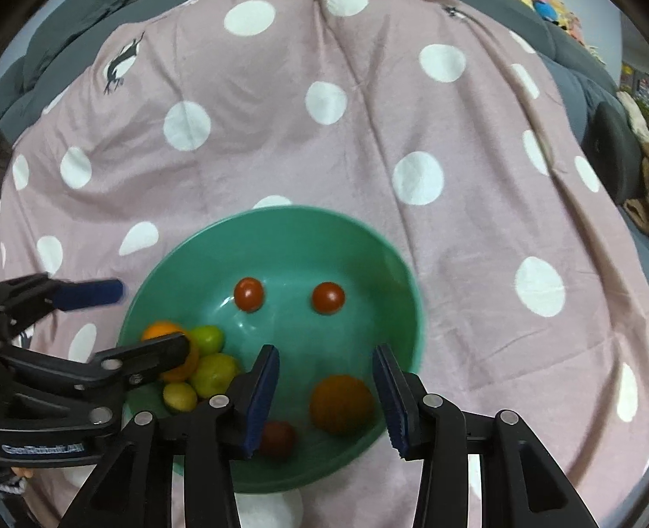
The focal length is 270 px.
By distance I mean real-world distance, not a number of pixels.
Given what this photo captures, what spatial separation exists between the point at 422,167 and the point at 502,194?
0.332 ft

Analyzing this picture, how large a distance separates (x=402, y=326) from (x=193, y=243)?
173 millimetres

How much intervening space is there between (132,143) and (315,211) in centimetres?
28.9

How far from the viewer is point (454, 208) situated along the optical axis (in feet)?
0.897

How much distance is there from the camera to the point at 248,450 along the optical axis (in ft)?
0.192

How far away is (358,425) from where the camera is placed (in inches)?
5.32

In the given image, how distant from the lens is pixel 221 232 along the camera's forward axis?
0.212 m

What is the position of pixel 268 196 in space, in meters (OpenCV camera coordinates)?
(-0.077, -0.092, 0.349)

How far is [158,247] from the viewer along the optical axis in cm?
28.9

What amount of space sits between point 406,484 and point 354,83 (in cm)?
44.4

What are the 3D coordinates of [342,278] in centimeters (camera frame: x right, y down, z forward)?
(1.5, 1.2, 22.6)

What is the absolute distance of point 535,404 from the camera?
14.6 cm

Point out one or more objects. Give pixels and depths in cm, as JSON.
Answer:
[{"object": "dark red tomato", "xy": [278, 437], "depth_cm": 13.8}]

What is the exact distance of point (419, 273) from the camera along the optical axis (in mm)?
268

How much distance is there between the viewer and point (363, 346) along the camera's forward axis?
19.9 centimetres

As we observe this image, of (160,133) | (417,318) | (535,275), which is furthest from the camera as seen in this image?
(160,133)

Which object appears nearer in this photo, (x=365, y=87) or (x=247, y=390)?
(x=247, y=390)

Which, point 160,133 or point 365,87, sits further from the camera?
point 365,87
